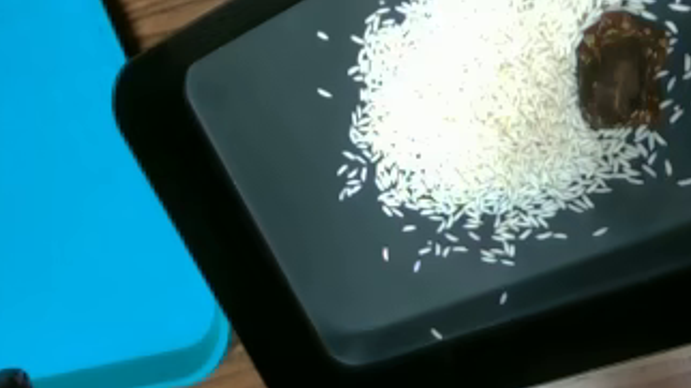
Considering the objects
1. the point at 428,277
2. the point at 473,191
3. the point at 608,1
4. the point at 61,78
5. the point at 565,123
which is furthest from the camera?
the point at 61,78

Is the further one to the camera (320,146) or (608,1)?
(320,146)

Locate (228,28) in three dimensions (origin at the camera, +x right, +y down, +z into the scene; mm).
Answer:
(-50, -71, 298)

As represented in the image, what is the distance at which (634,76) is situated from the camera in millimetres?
238

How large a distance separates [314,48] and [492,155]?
0.09 m

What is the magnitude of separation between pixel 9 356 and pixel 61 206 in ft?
0.37

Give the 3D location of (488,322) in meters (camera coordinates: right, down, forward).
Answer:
(0.064, 0.057, 0.314)

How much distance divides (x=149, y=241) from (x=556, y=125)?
209mm

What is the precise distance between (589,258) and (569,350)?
0.127 ft

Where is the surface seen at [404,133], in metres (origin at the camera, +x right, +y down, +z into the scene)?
(0.025, -0.026, 0.294)

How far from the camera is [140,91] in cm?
29.6

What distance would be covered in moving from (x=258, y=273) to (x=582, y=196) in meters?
0.15

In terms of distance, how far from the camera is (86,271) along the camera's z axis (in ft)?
1.24

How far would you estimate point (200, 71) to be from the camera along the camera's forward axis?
31.3 centimetres

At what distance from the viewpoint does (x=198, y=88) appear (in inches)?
12.46

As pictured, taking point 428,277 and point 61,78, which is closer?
point 428,277

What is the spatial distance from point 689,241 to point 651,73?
2.86 inches

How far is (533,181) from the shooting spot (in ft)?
0.93

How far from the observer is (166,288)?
36.5 cm

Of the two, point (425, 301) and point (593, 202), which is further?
point (425, 301)

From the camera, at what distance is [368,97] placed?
0.962 feet

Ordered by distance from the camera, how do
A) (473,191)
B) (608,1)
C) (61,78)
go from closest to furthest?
(608,1) < (473,191) < (61,78)

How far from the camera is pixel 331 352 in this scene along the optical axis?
1.131 ft
